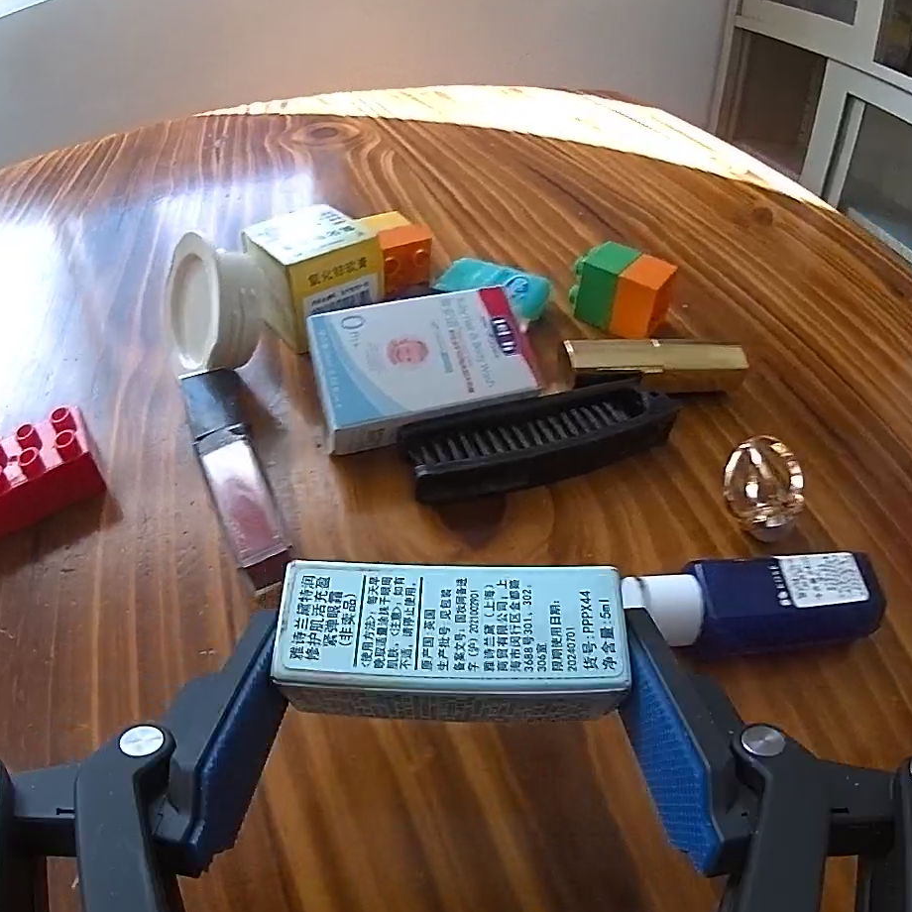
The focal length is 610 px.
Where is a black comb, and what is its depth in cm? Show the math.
Position in the image: (530, 441)
Opposite edges: (533, 398), (550, 482)
Size in the image = sqrt((550 - 533)^2 + (482 - 398)^2) = 86 px
Actual size: about 3.1 cm
Depth = focal length * actual size / size in the image = 610 * 3.1 / 86 = 22.0 cm
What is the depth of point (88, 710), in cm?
14.5
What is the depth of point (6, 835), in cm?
5.2
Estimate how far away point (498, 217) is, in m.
0.37
